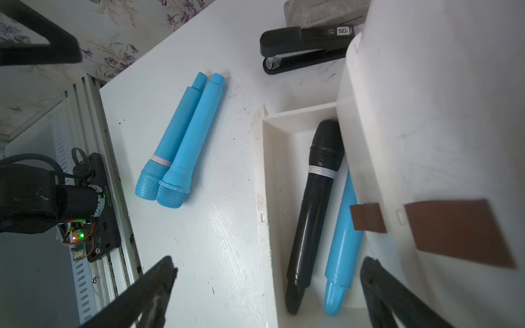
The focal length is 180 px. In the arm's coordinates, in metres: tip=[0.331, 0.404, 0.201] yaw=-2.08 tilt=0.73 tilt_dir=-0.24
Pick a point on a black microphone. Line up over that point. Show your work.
Black microphone: pixel (327, 151)
Going straight down, the gripper lands at: (294, 230)
Offset right in the picture: about 0.049 m
Offset up in the picture: about 0.097 m
Picture right, in the arm's axes = (cos(yaw), sin(yaw)) = (cos(-2.08), sin(-2.08)) = (-0.487, -0.873)
Picture up, in the arm's axes = (-sin(yaw), cos(yaw)) = (0.873, -0.487)
Move = offset right * picture right + offset up * picture up = 0.049 * (-0.487, -0.873) + 0.097 * (0.873, -0.487) = (0.061, -0.090) m
New position = tip + move = (0.331, 0.404) + (0.061, -0.090) = (0.392, 0.314) m
Length of the move = sqrt(0.061^2 + (-0.090)^2) = 0.109 m
Lined up already (within 0.02 m)? 0.109 >= 0.02, so no
